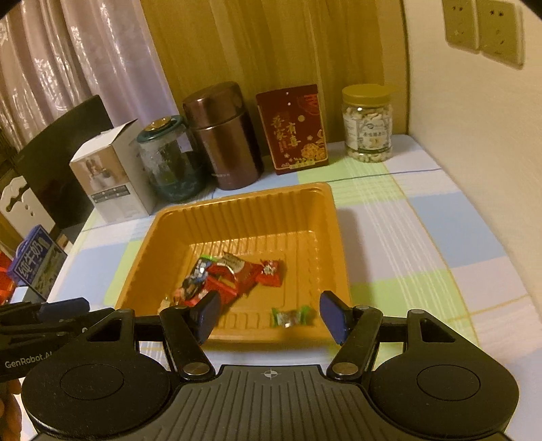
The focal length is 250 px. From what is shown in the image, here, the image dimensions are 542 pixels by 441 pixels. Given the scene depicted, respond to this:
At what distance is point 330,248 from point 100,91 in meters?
1.56

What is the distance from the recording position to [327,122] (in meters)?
0.50

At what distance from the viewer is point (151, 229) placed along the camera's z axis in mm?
353

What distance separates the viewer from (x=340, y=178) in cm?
43.9

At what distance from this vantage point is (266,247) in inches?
14.37

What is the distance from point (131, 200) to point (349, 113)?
45.8 cm

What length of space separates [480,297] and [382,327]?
0.865 feet

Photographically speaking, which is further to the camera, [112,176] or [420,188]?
[112,176]

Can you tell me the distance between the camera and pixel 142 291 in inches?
11.78

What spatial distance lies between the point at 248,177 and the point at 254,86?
0.611 ft

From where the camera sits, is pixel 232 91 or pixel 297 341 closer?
pixel 297 341

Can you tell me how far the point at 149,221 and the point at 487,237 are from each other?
0.61m

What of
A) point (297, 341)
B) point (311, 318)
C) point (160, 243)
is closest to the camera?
point (297, 341)

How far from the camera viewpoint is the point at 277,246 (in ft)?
1.19

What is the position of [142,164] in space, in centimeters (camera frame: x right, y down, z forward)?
(-27.2, -14.7, 46.7)

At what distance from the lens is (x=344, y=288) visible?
0.729 ft

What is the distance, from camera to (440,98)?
338mm

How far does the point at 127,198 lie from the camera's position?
454mm

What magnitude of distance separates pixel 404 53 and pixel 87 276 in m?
0.79

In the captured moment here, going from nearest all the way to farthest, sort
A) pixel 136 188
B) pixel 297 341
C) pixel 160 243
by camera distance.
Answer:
pixel 297 341, pixel 160 243, pixel 136 188

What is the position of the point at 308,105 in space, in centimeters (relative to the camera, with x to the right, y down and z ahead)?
(6.1, -21.8, 38.7)

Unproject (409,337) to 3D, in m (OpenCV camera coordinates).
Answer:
(0.043, 0.032, 0.067)

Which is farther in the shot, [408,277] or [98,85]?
[98,85]
